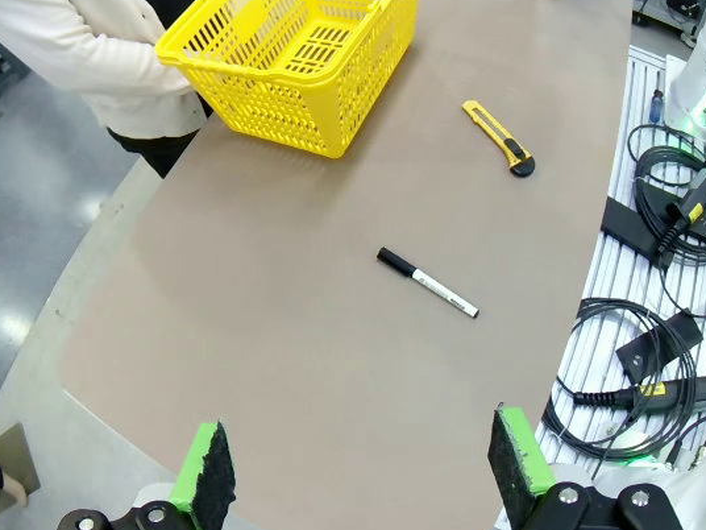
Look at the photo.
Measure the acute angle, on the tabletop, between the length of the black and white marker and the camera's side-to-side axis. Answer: approximately 37 degrees
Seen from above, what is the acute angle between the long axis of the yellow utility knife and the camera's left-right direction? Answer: approximately 61 degrees
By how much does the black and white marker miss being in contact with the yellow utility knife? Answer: approximately 18.3 centimeters
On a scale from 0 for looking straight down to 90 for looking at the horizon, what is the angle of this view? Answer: approximately 26 degrees
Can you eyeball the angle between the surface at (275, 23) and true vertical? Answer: approximately 7 degrees
